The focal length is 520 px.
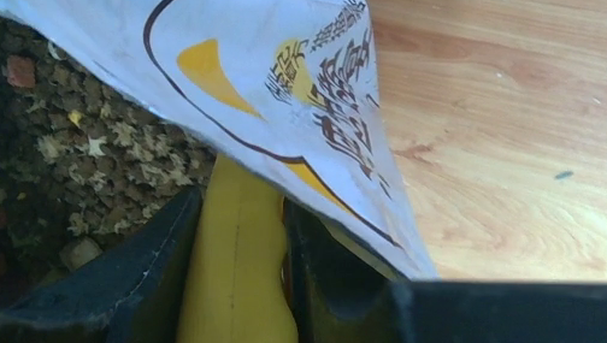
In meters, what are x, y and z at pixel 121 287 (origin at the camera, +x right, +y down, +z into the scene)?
(-0.029, 0.018, 0.080)

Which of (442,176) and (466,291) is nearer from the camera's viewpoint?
(466,291)

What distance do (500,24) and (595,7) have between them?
4.3 cm

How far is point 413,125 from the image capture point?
0.309 meters

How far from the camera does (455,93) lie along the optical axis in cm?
29.5

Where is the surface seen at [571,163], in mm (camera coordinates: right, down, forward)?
(141, -5, 283)

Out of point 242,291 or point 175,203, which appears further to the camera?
point 175,203

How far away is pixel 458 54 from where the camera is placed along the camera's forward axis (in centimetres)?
28.9

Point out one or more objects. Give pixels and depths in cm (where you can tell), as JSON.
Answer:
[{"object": "yellow scoop", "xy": [234, 337], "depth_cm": 9.3}, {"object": "kibble", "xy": [83, 157]}]

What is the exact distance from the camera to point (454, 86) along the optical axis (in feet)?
0.965

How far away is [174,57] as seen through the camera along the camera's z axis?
8.6 cm

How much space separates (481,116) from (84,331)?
270mm

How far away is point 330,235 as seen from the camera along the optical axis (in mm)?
107

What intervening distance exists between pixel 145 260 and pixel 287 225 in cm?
3.6

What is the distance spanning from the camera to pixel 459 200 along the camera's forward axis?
1.018ft

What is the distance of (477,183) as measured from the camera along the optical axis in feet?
0.997

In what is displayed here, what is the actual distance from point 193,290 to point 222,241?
0.013m

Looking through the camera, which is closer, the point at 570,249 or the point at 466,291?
the point at 466,291
